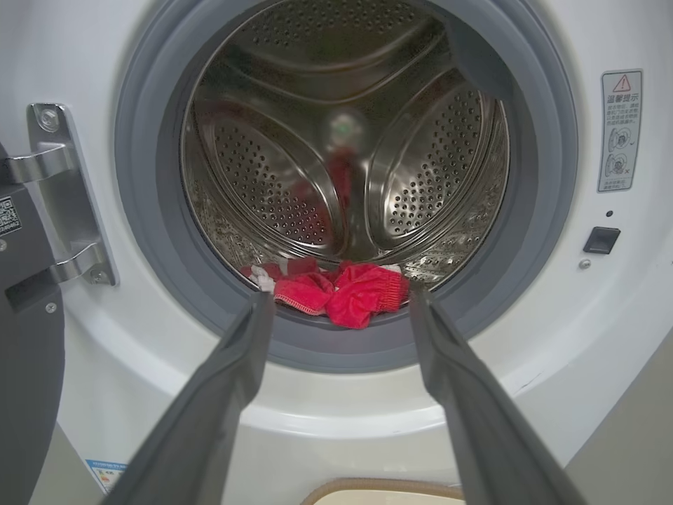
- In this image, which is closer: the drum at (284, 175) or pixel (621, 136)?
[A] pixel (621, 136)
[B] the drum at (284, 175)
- A
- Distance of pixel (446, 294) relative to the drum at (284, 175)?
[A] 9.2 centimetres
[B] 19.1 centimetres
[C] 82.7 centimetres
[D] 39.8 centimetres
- D
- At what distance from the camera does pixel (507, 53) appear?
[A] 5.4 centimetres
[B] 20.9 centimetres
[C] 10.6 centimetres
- B
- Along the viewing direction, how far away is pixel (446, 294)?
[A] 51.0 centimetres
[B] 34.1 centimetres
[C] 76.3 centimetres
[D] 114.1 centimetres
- B
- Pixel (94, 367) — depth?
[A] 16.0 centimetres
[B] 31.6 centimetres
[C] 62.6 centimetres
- B
